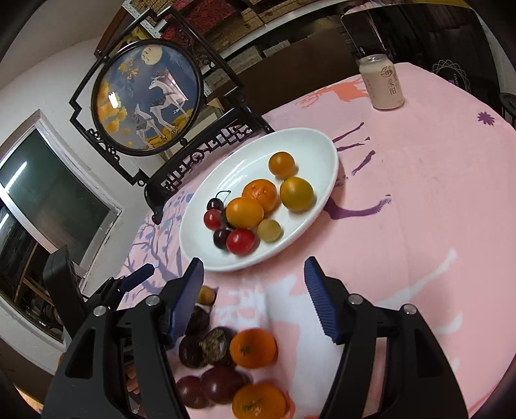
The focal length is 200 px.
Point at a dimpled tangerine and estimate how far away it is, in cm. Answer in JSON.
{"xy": [262, 193], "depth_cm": 23.3}
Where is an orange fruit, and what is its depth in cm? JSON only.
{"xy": [244, 212], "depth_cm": 20.7}
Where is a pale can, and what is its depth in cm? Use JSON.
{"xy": [382, 82], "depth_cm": 21.2}
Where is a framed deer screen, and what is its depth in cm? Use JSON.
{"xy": [146, 96], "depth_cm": 36.8}
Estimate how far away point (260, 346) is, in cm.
12.8
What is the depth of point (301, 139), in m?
0.290
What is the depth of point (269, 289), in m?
0.186
